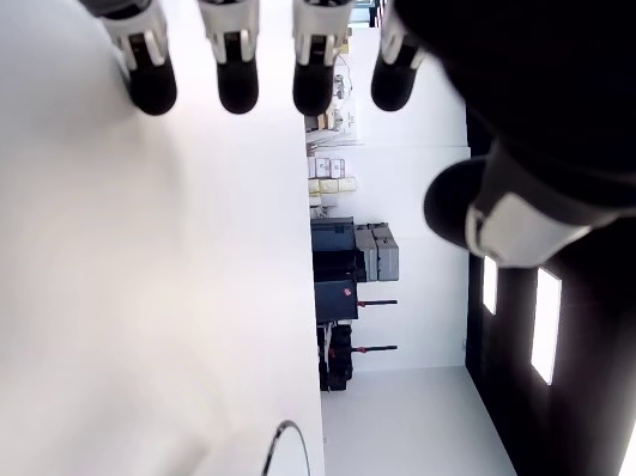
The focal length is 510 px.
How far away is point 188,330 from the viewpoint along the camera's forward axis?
18.3cm

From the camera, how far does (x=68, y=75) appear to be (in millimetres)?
100

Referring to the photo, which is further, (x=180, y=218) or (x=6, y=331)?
(x=180, y=218)

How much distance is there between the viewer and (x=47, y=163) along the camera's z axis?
0.094 meters

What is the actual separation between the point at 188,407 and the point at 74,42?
136mm

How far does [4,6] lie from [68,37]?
0.025m

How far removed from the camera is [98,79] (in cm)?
11.4

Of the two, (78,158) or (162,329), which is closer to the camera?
(78,158)

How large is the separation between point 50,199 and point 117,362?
2.00 inches

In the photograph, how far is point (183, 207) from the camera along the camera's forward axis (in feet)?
0.595

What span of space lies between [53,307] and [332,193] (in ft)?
13.162

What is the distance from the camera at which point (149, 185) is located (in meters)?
0.149

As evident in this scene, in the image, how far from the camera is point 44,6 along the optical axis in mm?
86

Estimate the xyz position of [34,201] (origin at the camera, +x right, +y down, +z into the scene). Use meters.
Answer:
(-0.058, -0.008, 0.090)

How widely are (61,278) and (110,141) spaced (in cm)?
4.1

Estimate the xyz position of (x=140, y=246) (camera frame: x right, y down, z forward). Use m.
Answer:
(-0.053, 0.002, 0.143)

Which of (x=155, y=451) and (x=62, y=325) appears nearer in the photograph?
(x=62, y=325)

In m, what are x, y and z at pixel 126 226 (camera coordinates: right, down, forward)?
(-0.054, -0.003, 0.133)

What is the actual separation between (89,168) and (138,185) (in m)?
0.029

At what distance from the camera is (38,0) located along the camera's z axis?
0.271ft

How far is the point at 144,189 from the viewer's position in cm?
14.6
